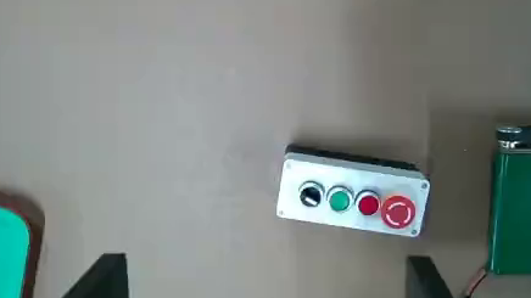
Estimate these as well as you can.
how far left or right do the fingers have to go to be in line with the control box at (364, 194)
Use cm. Answer in JSON. Count left as positive.
Answer: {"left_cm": -8.0}
If we only count the gripper's forward direction, how far is the control box at (364, 194) from the fingertips, in cm? Answer in JSON.
Answer: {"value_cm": 37.4}
